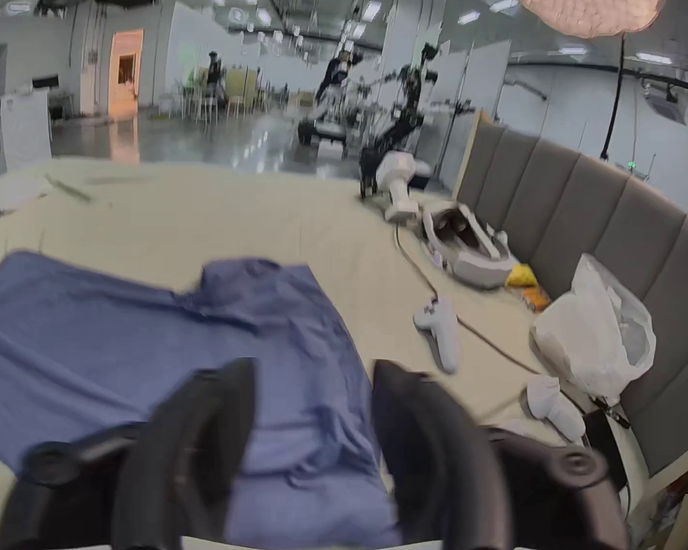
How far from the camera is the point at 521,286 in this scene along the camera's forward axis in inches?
22.94

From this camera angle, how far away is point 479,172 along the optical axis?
0.87 meters

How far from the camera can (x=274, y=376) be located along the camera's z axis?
0.984 ft

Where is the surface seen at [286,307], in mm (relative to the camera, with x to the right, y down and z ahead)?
(-79, 45, 374)

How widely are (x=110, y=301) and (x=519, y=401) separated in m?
0.60

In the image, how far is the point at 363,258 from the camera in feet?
1.80

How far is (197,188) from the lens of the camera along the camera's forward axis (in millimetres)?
659

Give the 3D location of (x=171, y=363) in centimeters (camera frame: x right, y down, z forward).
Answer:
(-19.6, 10.8, 26.9)

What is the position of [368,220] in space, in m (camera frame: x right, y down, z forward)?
(0.066, -0.141, 0.708)

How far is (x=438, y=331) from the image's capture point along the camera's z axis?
39.2 centimetres

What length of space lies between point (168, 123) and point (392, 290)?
5333 mm

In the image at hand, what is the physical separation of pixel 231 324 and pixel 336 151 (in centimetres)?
327.3

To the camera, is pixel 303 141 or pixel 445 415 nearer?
pixel 445 415

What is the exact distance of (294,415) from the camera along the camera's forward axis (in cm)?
26.8

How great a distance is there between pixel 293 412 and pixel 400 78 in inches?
112.41

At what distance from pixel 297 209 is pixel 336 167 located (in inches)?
97.28

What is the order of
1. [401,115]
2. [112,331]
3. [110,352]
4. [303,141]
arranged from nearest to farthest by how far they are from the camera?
[110,352] < [112,331] < [401,115] < [303,141]

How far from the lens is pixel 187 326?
1.034 ft

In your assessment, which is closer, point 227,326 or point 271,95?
point 227,326

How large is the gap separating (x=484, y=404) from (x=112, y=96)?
26.793ft

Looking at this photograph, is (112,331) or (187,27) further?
(187,27)

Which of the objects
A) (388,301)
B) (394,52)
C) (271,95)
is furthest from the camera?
(271,95)

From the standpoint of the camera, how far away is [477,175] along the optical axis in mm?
876
